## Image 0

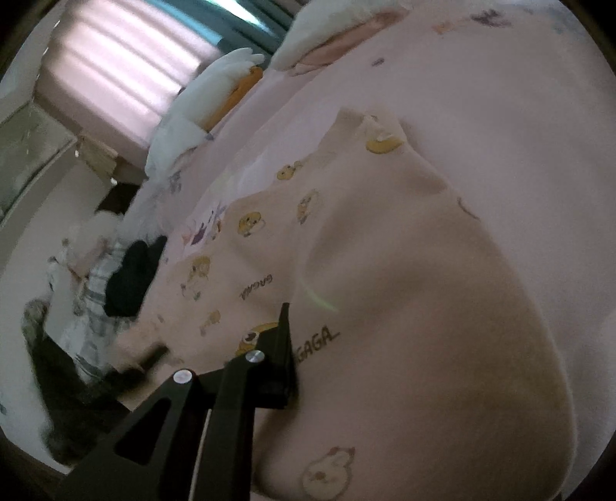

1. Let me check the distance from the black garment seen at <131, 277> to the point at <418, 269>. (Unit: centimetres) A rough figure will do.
77 centimeters
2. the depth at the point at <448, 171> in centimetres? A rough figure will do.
10 centimeters
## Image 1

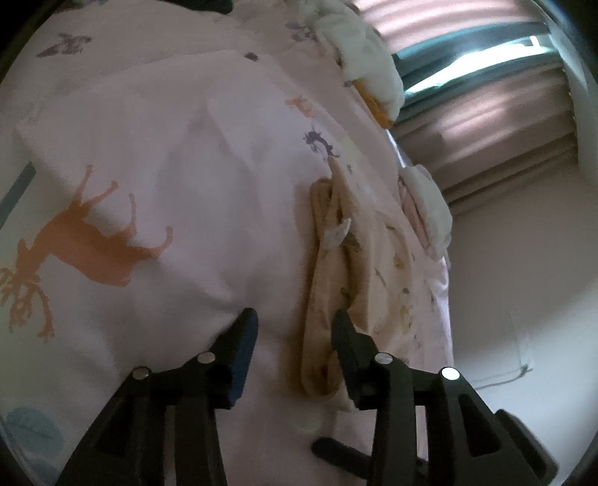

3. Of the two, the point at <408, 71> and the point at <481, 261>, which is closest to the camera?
The point at <408, 71>
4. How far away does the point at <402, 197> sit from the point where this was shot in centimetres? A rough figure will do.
60 centimeters
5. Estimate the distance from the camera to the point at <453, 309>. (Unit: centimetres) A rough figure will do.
110 centimeters
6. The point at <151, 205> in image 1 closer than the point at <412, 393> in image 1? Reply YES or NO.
NO
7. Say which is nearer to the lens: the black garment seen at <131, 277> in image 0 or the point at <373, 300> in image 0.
The point at <373, 300> in image 0
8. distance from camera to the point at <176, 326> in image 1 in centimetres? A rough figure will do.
8 centimeters
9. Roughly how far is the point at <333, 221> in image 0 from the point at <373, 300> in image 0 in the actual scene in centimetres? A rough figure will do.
4 centimeters
